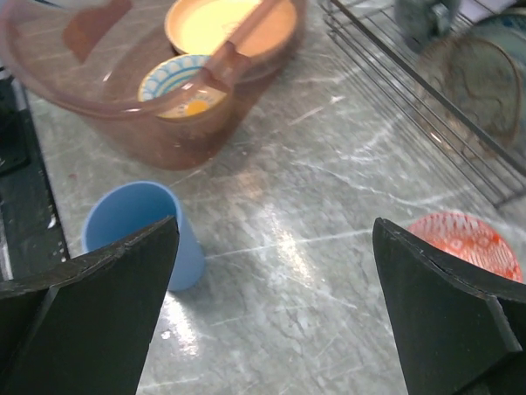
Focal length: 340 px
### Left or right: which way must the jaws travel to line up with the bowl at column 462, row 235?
right

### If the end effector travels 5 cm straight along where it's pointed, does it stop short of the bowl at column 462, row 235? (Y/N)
Y

